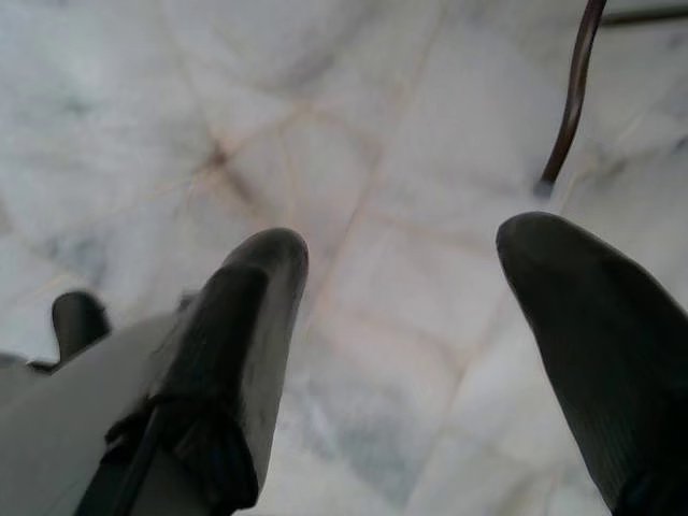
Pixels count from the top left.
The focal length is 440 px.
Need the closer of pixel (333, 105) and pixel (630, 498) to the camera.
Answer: pixel (630, 498)
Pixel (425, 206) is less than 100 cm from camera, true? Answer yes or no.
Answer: yes
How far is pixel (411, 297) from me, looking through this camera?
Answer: 68.5 cm
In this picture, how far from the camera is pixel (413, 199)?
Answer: 67.8 cm
